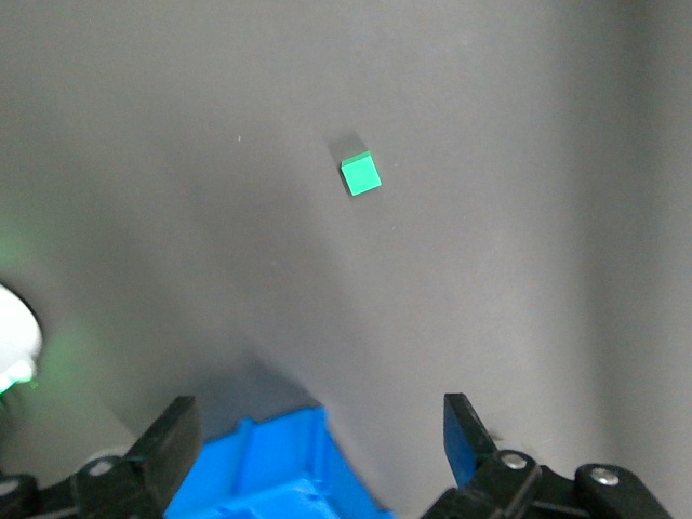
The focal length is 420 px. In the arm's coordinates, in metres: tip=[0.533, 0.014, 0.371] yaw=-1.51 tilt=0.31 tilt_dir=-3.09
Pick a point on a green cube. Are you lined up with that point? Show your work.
Green cube: at (359, 170)
Going straight down, the gripper lands at: (340, 195)
Gap right in the image ~ 0.022 m
Gap up in the image ~ 0.036 m
Image right, in the arm's axes = (cos(yaw), sin(yaw)) = (cos(-1.51), sin(-1.51)) = (0.061, -0.998)
Image up, in the arm's axes = (-sin(yaw), cos(yaw)) = (0.998, 0.061)
Move = gap right * image right + gap up * image up = 0.022 * (0.061, -0.998) + 0.036 * (0.998, 0.061) = (0.037, -0.020) m
New position = tip + move = (0.533, 0.014) + (0.037, -0.020) = (0.570, -0.006) m
Distance to move = sqrt(0.037**2 + (-0.020)**2) = 0.042 m
Lined up (within 0.02 m)? 0.042 >= 0.02, so no
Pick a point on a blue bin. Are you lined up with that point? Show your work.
Blue bin: at (279, 467)
Going straight down, the gripper lands at: (340, 195)
Gap right in the image ~ -0.089 m
Gap up in the image ~ -0.337 m
Image right, in the arm's axes = (cos(yaw), sin(yaw)) = (cos(-1.51), sin(-1.51)) = (0.061, -0.998)
Image up, in the arm's axes = (-sin(yaw), cos(yaw)) = (0.998, 0.061)
Move = gap right * image right + gap up * image up = -0.089 * (0.061, -0.998) + (-0.337) * (0.998, 0.061) = (-0.342, 0.068) m
New position = tip + move = (0.533, 0.014) + (-0.342, 0.068) = (0.191, 0.082) m
Distance to move = sqrt((-0.342)**2 + 0.068**2) = 0.349 m
Lined up (within 0.02 m)? 0.349 >= 0.02, so no
